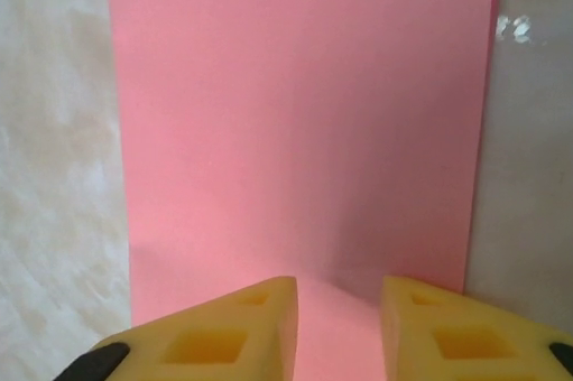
From fingertips to the thin pink-red paper sheet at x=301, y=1, what's the distance? Measure in centimeters. Answer: 6.3 cm
